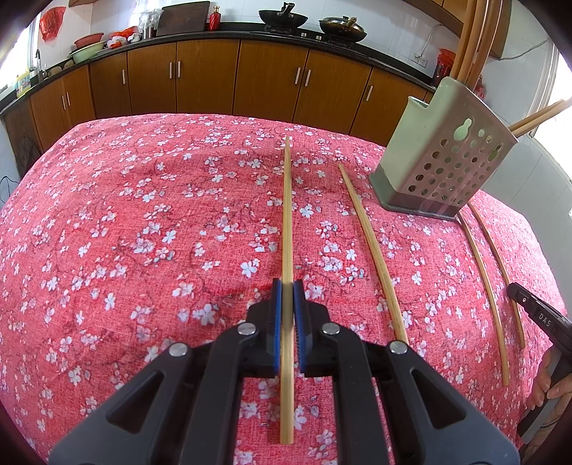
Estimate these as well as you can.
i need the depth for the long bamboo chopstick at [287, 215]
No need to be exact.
16 cm.

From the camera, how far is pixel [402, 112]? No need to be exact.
113 cm.

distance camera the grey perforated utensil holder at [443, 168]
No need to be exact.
16 cm.

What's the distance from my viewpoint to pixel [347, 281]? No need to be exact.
14 cm.

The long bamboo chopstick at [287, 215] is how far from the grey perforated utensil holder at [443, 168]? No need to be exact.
16 cm.

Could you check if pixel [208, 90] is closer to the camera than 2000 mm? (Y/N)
Y.

